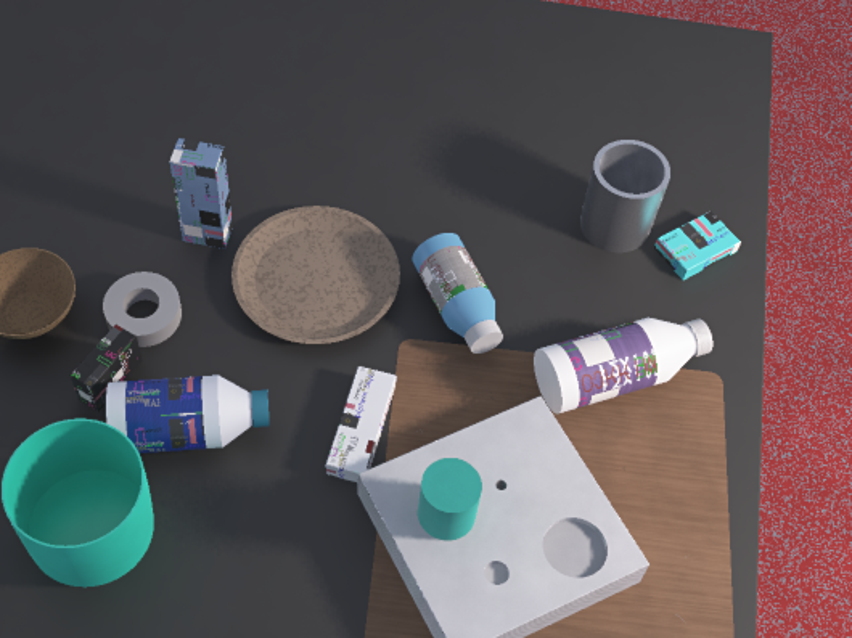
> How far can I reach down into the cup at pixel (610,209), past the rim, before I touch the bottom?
0.075 meters
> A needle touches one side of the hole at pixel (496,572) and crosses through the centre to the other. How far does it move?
0.019 meters
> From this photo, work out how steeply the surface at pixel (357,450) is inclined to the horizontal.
0°
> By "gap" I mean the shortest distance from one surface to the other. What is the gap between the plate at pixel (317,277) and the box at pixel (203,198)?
0.015 meters
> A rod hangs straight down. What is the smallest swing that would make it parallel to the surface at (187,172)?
1°
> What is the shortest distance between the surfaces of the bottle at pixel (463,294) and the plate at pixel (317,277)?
0.013 meters
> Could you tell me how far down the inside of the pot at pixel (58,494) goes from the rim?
0.081 meters
